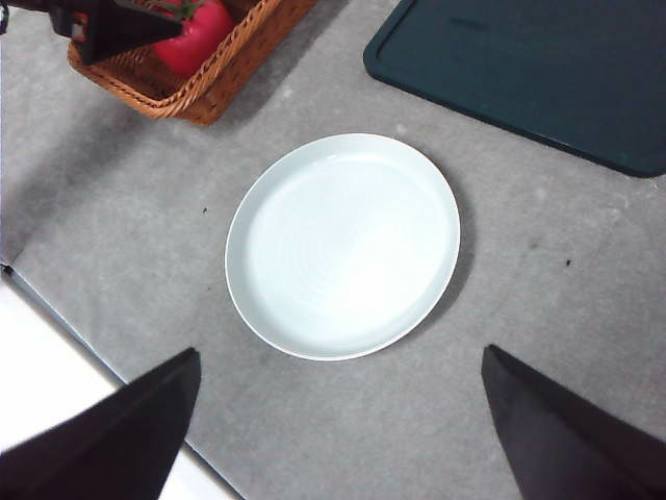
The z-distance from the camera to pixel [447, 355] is 31.9 centimetres.
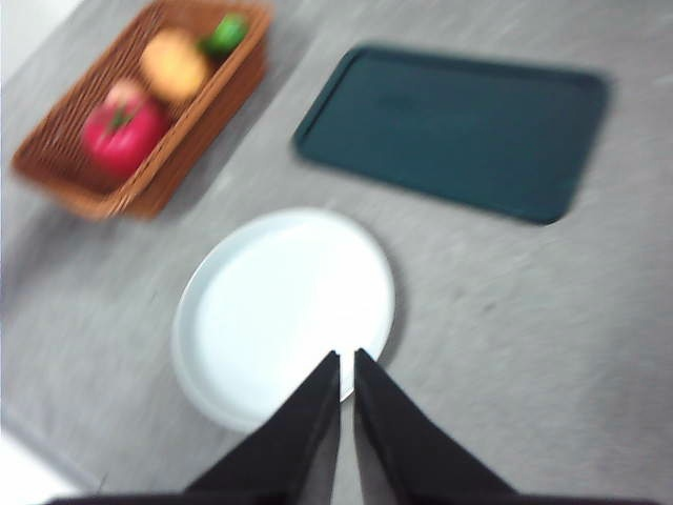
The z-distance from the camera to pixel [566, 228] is 36.7 centimetres.
